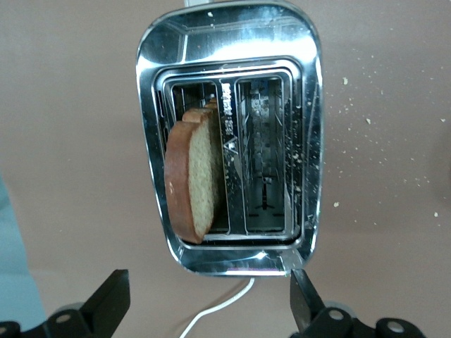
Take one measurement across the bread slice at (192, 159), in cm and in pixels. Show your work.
Actual size ≈ 10.6 cm
Opposite edges: (188, 110), (199, 243)
Size in pixels = √((199 − 188)² + (243 − 110)²) = 133 px
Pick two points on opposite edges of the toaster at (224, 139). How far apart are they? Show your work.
Actual size ≈ 14.8 cm
Opposite edges: (146, 143), (322, 135)
Size in pixels = √((322 − 146)² + (143 − 135)²) = 176 px
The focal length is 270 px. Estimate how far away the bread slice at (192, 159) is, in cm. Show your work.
Distance from the camera = focal length × actual size / size in pixels = 270 × 10.6 / 133 = 21.5 cm
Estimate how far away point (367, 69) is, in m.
0.363
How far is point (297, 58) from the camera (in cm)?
20.1
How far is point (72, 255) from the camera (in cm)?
52.4
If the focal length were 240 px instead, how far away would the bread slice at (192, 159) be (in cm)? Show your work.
Distance from the camera = focal length × actual size / size in pixels = 240 × 10.6 / 133 = 19.1 cm
